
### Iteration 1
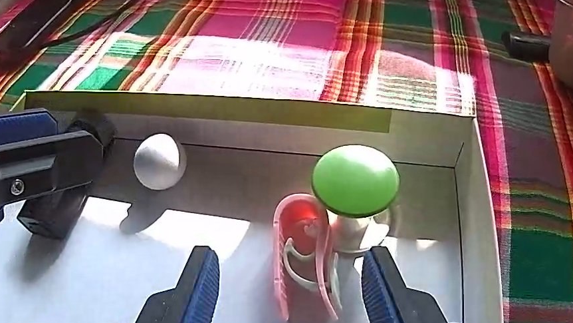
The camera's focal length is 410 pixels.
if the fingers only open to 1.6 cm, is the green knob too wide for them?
yes

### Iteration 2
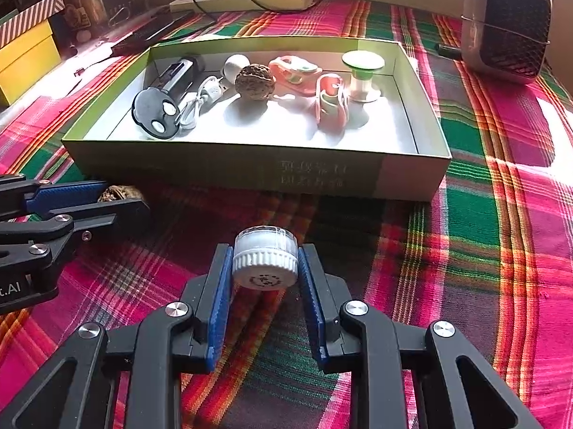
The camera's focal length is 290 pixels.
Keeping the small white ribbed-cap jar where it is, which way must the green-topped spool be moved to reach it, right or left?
left
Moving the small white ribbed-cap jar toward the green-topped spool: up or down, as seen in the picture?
up
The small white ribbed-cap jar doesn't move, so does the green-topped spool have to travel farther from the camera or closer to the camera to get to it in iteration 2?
closer
